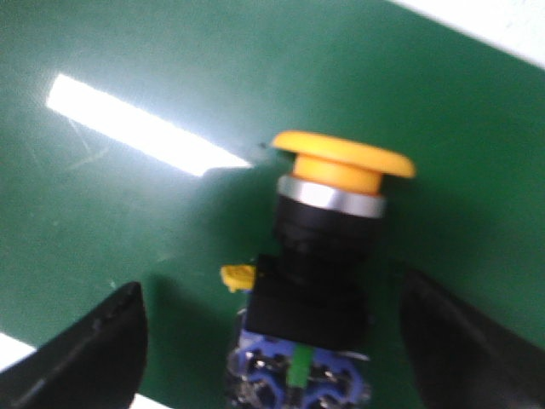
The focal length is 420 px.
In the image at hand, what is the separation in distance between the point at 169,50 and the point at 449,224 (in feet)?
0.339

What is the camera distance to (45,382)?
0.070 meters

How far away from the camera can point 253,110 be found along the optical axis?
0.132 m

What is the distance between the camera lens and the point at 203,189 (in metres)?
0.133

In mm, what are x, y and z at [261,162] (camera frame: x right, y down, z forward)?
(-3, -10, 132)

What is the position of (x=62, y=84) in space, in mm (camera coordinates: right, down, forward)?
(-64, -34, 131)

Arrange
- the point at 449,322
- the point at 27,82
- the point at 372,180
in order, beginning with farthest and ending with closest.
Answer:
1. the point at 27,82
2. the point at 372,180
3. the point at 449,322

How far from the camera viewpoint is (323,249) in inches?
4.21

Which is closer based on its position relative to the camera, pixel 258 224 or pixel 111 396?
pixel 111 396

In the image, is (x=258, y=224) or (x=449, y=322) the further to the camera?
(x=258, y=224)

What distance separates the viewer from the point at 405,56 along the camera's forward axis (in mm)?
132

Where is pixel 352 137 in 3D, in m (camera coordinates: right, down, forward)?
(0.026, -0.018, 0.133)

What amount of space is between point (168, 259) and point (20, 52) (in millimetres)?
79

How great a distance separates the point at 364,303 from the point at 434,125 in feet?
0.200

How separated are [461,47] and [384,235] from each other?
0.209ft

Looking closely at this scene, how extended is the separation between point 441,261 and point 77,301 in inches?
4.56

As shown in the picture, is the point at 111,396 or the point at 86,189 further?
the point at 86,189

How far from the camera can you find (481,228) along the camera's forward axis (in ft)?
0.439

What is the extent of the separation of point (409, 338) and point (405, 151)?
0.056 metres

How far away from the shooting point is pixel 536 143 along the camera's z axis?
13.3 centimetres

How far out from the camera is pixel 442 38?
133mm

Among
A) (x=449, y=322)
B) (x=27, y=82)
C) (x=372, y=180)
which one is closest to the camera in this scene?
(x=449, y=322)

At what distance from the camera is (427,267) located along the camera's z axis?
13.4 cm
